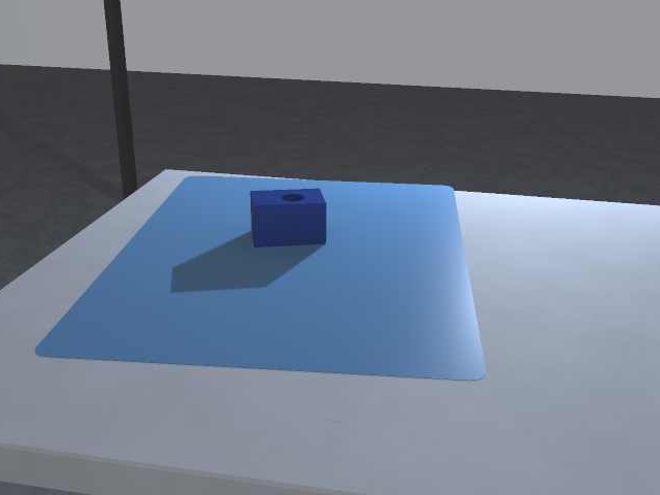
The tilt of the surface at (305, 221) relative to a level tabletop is 90°.
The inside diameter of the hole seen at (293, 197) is 2.2cm.
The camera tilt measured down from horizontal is 23°.
